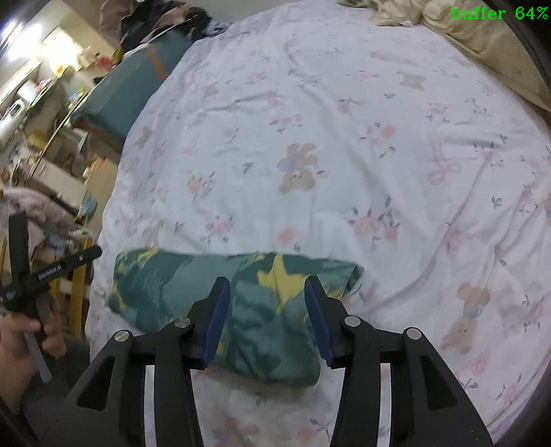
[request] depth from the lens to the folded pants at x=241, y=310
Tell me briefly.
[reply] The depth is 15.7 cm.
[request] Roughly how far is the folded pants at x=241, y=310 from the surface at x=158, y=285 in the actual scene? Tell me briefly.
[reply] It's about 9.8 cm.
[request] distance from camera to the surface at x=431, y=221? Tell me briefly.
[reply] Looks like 15.7 cm.
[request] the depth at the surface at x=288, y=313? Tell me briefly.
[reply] It's about 14.5 cm away.
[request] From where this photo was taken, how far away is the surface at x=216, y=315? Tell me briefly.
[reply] 8.7 cm, roughly.
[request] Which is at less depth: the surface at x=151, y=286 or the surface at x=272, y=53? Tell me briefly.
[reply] Looks like the surface at x=151, y=286.
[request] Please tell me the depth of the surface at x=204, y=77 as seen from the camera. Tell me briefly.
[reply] The camera is 46.9 cm from the surface at x=204, y=77.
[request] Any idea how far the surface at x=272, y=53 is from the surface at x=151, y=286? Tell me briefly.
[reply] Looks like 55.7 cm.
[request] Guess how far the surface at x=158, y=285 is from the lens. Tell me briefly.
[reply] Approximately 19.1 cm.
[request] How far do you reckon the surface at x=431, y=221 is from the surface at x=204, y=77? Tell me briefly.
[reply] About 62.2 cm.
